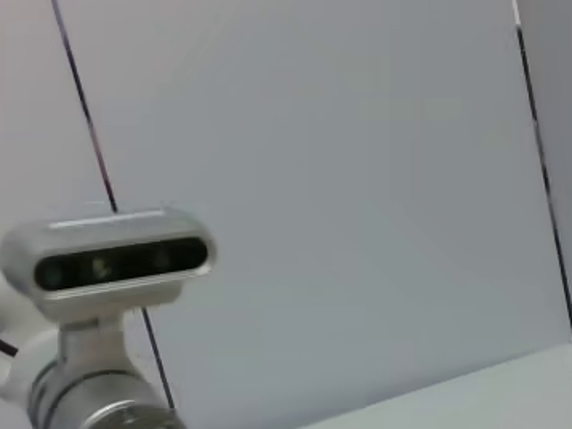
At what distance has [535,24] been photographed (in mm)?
882

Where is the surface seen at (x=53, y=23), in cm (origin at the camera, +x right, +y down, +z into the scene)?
(-19.0, -15.7, 84.3)

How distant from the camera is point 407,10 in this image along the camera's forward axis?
893 mm

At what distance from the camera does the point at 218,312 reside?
89.9cm

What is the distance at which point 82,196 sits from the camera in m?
0.86

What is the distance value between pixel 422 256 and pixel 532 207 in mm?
121

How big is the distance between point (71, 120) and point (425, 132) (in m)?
0.32

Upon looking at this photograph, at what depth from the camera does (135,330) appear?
35.07 inches

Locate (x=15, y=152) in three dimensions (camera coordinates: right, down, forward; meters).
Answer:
(-0.225, -0.050, 0.849)

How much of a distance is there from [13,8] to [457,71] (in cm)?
38.7

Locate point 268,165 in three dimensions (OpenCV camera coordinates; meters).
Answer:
(-0.016, -0.044, 0.888)

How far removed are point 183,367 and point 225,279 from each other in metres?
0.09

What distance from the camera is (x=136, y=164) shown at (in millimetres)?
869

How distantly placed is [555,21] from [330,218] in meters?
0.27

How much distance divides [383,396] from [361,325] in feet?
0.25

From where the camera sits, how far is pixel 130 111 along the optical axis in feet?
2.83

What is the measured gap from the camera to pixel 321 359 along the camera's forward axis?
92.1 centimetres

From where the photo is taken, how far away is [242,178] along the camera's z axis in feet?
2.91
